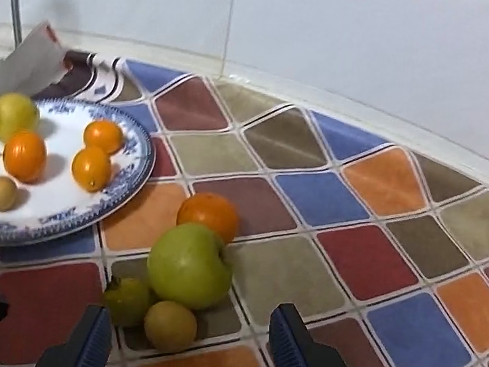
(1) If the items were listed from top to bottom as they appear in the image, would the small brown fruit located at (169, 325) come before the green apple located at (190, 265)?
Solution: No
(2) Sweeping your gaze down the frame from its upper edge, which would you notice first, the small green fruit located at (126, 300) or the yellow apple located at (12, 114)?
Solution: The yellow apple
(3) If this photo were rotated 90 degrees clockwise, would the yellow apple located at (12, 114) be below or above the small brown fruit located at (169, 325)?
Solution: Above
(4) If the wrist rolled 180 degrees so the camera is upside down, would the yellow apple located at (12, 114) show up to the left or right of the small brown fruit located at (169, 325)?
Solution: Right
(5) Compared with the small green fruit located at (126, 300), does the yellow apple located at (12, 114) need the focus ring turned more toward infinity?
Solution: Yes
(6) To wedge a folded napkin into the gap between the small green fruit located at (126, 300) and the white packet located at (7, 83), which side of the white packet located at (7, 83) should it go against, from the camera's view: right or left?
Solution: Right
